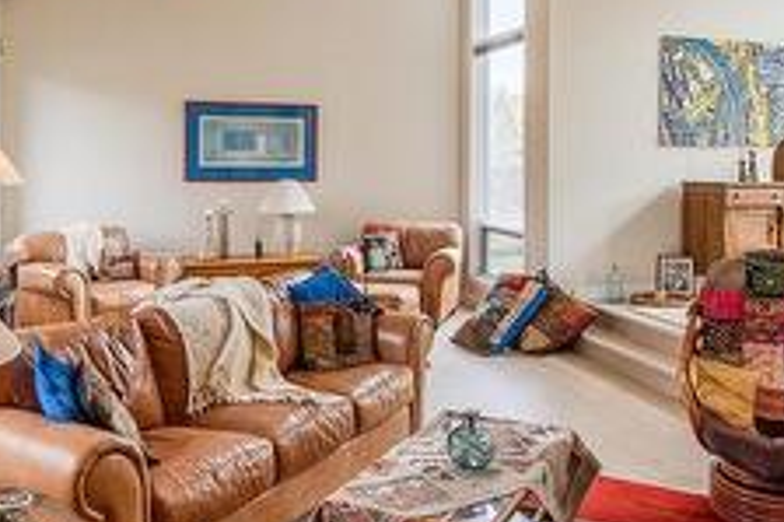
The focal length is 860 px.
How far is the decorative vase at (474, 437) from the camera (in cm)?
267.4
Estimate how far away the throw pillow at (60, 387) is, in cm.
262.9
